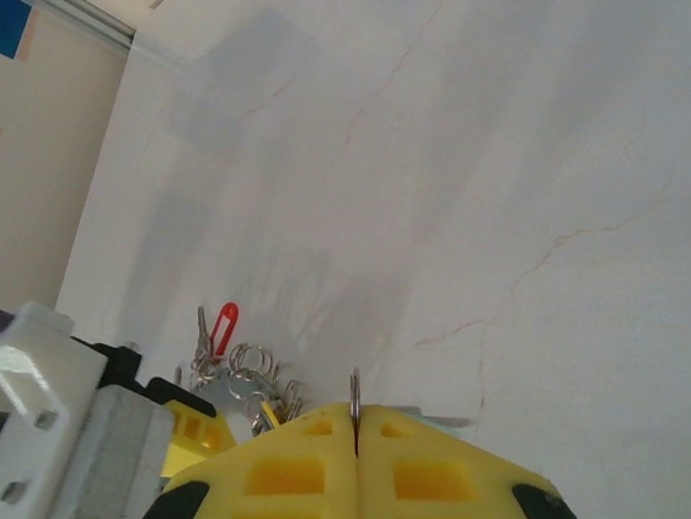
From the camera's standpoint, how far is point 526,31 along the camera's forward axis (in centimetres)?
24.1

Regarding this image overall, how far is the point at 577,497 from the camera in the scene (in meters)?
0.170

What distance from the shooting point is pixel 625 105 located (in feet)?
0.642

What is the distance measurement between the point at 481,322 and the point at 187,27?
58.0 cm

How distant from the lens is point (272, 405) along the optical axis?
28.8 centimetres

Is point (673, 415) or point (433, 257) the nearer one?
point (673, 415)

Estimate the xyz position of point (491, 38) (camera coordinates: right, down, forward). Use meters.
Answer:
(0.078, -0.119, 0.256)

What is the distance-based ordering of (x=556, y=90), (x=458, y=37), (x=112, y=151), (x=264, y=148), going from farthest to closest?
(x=112, y=151) > (x=264, y=148) > (x=458, y=37) > (x=556, y=90)

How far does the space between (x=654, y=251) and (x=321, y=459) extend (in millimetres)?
159

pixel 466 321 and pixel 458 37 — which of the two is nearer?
pixel 466 321

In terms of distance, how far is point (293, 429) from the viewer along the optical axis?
80 mm

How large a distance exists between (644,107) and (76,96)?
87.3 centimetres

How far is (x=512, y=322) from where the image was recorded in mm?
205

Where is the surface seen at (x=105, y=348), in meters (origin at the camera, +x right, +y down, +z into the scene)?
(-0.075, 0.028, 0.152)

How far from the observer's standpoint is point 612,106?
0.199 meters

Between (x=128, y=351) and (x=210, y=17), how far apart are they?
0.528 metres

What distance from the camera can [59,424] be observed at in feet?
0.440

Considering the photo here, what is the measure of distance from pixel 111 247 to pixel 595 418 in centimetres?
56.1

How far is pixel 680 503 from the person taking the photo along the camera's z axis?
0.149 metres

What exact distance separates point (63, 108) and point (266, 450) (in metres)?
0.898

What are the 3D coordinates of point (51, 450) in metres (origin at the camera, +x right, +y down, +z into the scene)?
(-0.079, 0.051, 0.129)

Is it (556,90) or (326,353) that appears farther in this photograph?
(326,353)

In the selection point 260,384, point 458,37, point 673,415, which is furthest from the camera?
point 260,384
